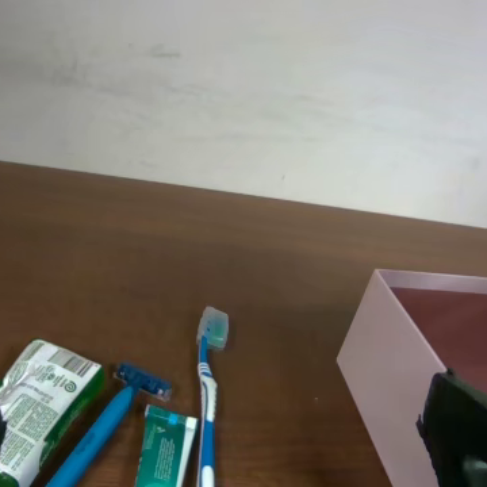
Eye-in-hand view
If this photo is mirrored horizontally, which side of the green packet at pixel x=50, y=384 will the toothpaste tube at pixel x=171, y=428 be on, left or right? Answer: Left
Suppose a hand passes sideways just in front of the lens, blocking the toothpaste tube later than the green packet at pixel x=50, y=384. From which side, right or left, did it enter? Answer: Left
